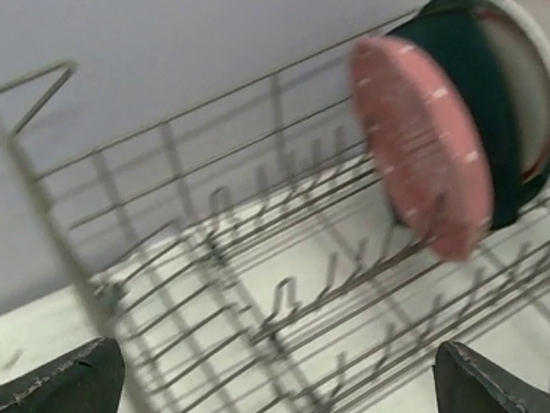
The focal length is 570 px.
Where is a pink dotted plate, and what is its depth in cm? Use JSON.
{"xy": [392, 105], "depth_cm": 48.0}
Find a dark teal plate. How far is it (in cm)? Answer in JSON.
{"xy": [450, 35], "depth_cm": 43.5}
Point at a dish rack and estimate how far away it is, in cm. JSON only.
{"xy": [227, 240], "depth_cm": 60.0}
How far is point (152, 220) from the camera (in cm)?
58.3
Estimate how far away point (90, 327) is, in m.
0.560
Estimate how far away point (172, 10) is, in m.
0.435
